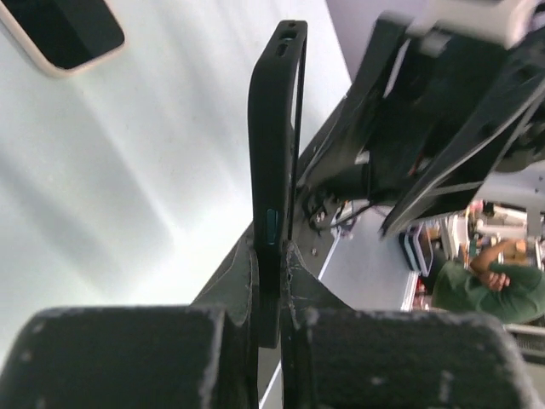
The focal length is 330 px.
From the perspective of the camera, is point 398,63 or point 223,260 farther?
point 223,260

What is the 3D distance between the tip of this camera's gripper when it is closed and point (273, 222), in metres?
0.04

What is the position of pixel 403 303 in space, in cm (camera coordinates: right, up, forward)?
(33.6, -25.4, 87.1)

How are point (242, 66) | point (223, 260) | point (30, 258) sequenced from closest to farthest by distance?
point (30, 258)
point (223, 260)
point (242, 66)

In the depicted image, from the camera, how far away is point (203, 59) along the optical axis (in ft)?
1.15

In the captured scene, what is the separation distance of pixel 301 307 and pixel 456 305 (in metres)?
1.96

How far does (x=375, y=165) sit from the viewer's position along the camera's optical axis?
274 millimetres

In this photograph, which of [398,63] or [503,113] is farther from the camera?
[398,63]

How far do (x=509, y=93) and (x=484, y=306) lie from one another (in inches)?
71.26

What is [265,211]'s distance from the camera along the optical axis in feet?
0.37

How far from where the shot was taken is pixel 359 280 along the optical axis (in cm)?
64.3

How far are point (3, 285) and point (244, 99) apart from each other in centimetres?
29.8

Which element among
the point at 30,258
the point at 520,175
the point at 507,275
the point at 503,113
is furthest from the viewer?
the point at 507,275

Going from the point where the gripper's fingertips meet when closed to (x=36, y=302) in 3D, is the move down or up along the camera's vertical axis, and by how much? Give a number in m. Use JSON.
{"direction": "down", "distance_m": 0.044}

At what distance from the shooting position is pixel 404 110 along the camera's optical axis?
9.49 inches

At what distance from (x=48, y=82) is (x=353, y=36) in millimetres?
617

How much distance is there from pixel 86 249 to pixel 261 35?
344 millimetres

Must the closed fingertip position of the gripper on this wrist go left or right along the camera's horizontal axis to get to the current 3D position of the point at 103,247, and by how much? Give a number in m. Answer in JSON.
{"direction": "left", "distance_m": 0.130}

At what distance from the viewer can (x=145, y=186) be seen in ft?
0.94

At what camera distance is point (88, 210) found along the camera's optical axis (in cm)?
24.6

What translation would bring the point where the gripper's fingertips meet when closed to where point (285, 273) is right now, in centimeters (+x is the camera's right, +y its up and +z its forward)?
(0.5, -0.2, -4.8)

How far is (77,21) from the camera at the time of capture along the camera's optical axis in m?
0.24

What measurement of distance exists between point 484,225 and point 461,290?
462 millimetres

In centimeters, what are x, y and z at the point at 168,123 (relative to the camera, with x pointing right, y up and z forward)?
(-10.0, 7.7, 30.9)

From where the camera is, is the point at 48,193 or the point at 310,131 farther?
the point at 310,131

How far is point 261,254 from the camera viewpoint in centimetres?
11.8

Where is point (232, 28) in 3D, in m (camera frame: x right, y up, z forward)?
(-0.051, 0.210, 0.390)
